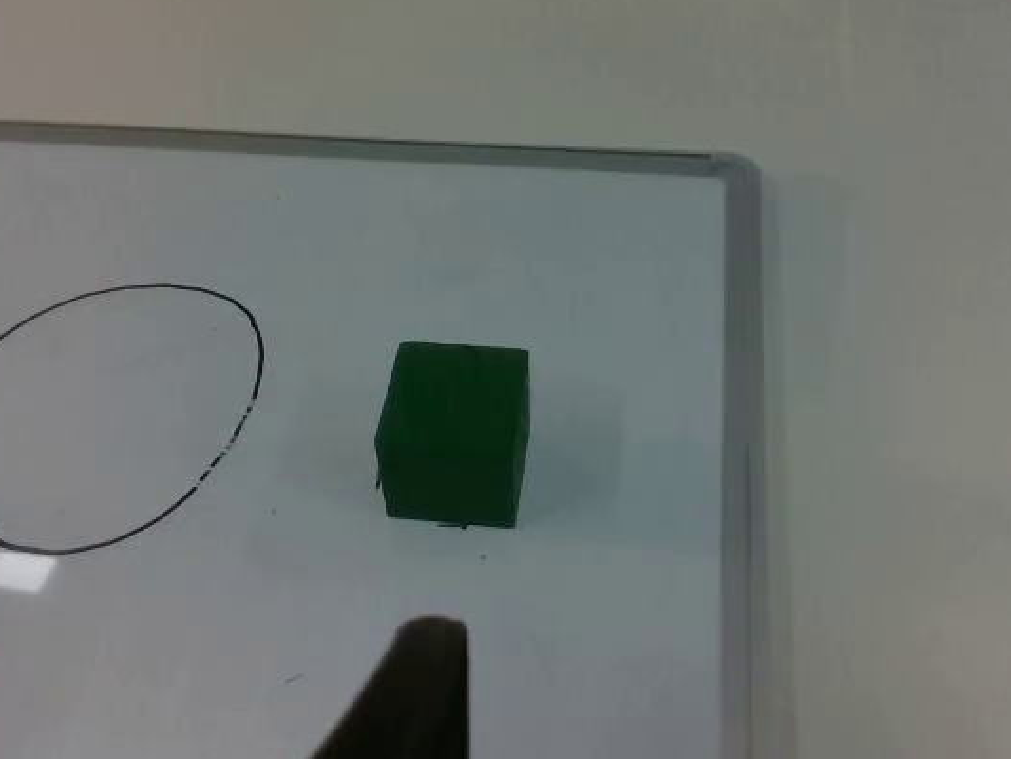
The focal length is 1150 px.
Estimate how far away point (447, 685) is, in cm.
10.0
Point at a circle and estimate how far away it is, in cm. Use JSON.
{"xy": [105, 415], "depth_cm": 47.5}
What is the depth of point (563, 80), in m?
0.623
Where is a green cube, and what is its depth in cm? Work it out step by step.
Position in the image: (458, 434)
Endpoints: (446, 526), (458, 344)
Span in the image = sqrt((458 - 446)^2 + (526 - 344)^2) = 182 px
Physical span: about 6.8 cm
Depth = focal length * physical span / span in the image = 1150 * 6.8 / 182 = 43.0 cm
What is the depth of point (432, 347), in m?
0.420
